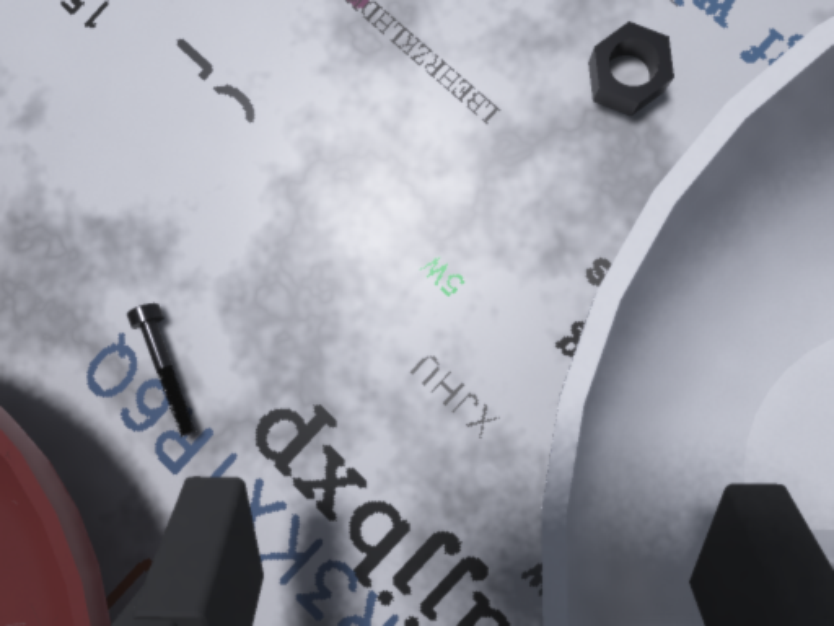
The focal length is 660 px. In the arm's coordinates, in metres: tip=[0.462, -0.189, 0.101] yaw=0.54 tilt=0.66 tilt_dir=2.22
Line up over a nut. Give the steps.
Nut: at (640, 49)
Where the gripper would land if lowered vertically: (479, 487)
Error right in the image ≈ 0.036 m
Error up in the image ≈ 0.099 m
Image right, in the arm's axes = (cos(yaw), sin(yaw)) = (cos(0.54), sin(0.54)) = (0.858, 0.514)
Image up, in the arm's axes = (-sin(yaw), cos(yaw)) = (-0.514, 0.858)
Move = error right × image right + error up × image up = 0.036 × (0.858, 0.514) + 0.099 × (-0.514, 0.858) = (-0.020, 0.103) m
New position = tip + move = (0.462, -0.189) + (-0.020, 0.103) = (0.442, -0.086) m
Length of the move = √((-0.020)² + 0.103²) = 0.105 m
Lined up before the move (within 0.02 m)? 0.105 ≥ 0.02, so no
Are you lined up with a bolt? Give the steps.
Bolt: at (162, 362)
Where the gripper would land if lowered vertically: (479, 487)
Error right in the image ≈ -0.072 m
Error up in the image ≈ 0.027 m
Image right, in the arm's axes = (cos(yaw), sin(yaw)) = (cos(0.54), sin(0.54)) = (0.858, 0.514)
Image up, in the arm's axes = (-sin(yaw), cos(yaw)) = (-0.514, 0.858)
Move = error right × image right + error up × image up = -0.072 × (0.858, 0.514) + 0.027 × (-0.514, 0.858) = (-0.076, -0.014) m
New position = tip + move = (0.462, -0.189) + (-0.076, -0.014) = (0.386, -0.203) m
Length of the move = √((-0.076)² + (-0.014)²) = 0.077 m
Lined up (within 0.02 m)? 0.077 ≥ 0.02, so no
